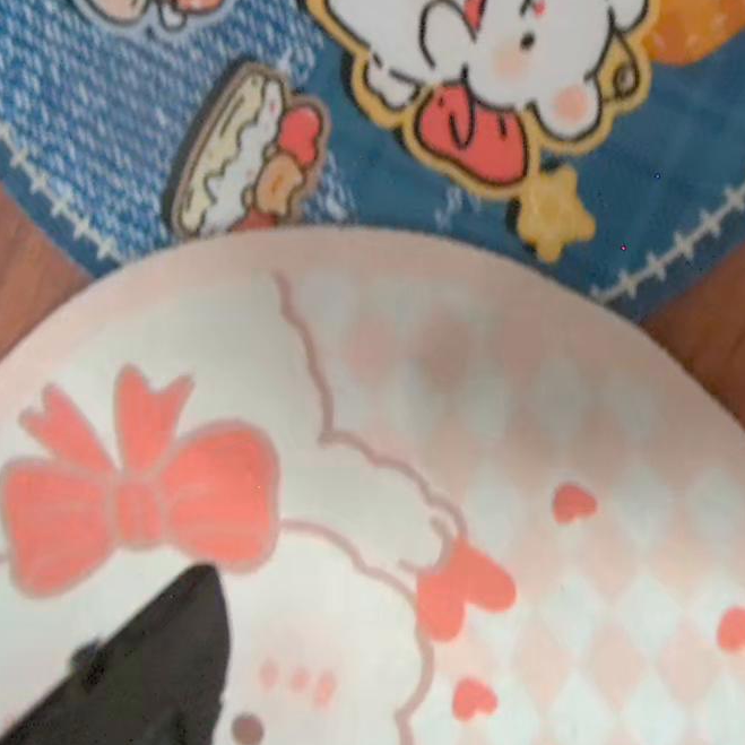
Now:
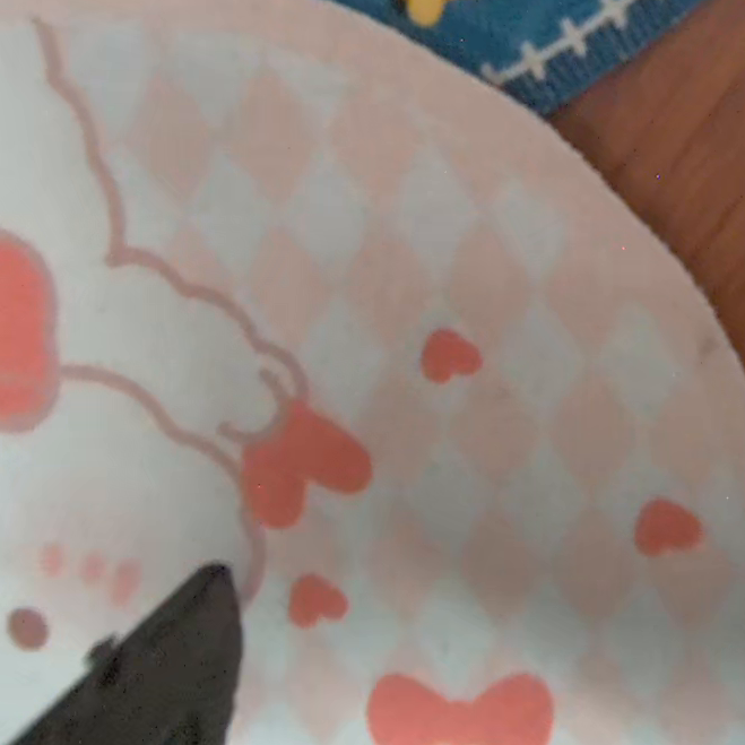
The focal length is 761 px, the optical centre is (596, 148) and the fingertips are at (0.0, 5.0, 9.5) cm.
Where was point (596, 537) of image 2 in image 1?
[688, 639]
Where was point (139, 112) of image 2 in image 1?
[346, 333]
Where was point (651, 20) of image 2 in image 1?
[711, 252]
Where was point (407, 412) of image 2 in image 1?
[542, 546]
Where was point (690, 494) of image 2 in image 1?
out of view
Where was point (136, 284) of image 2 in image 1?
[339, 457]
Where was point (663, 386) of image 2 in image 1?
[733, 519]
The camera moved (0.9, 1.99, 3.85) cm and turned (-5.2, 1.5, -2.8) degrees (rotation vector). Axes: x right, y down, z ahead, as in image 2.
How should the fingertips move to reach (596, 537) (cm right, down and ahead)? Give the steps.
In image 1: (688, 639)
Lens distortion: small
Without the rotation = (688, 639) rotated by (5.2, -1.5, 2.8) degrees = (642, 549)
Disparity in x = 642 - 596 = 46 px
Pixels from centre = 642 - 596 = 46 px
Depth = (focal length × move right - pixels from centre × move ahead) / disparity = (761 × 0.9 - 46 × 3.85) / 46 = (684.9 - 177.1) / 46 = 507.8 / 46 = 11.0 cm
Right of the camera ≈ 0.0 cm
Down from the camera ≈ 5.3 cm
Offset = (right, down, depth) - fingertips = (0.0, 5.3, 11.0) - (0.0, 5.0, 9.5) = (0.0, 0.3, 1.5) cm
If I closed now, would that point be between the fingertips? maybe
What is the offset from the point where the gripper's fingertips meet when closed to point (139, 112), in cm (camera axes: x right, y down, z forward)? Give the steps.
In image 1: (346, 333)
Lens distortion: small
Without the rotation = (346, 333) rotated by (5.2, -1.5, 2.8) degrees = (321, 250)
Disparity in x = 321 - 139 = 182 px
Pixels from centre = 321 - 596 = -275 px
Depth = (focal length × move right - pixels from centre × move ahead) / disparity = (761 × 0.9 - (-275) × 3.85) / 182 = (684.9 - (-1058.75)) / 182 = 1743.65 / 182 = 9.6 cm
Right of the camera = (x - centre x) × depth / focal length = (139 - 596) × 9.6 / 761 = -5.8 cm
Down from the camera = (y - centre y) × depth / focal length = (112 - 148) × 9.6 / 761 = -0.5 cm
Offset = (right, down, depth) - fingertips = (-5.8, -0.5, 9.6) - (0.0, 5.0, 9.5) = (-5.8, -5.5, 0.1) cm
If I closed now, would that point be between the fingertips? no
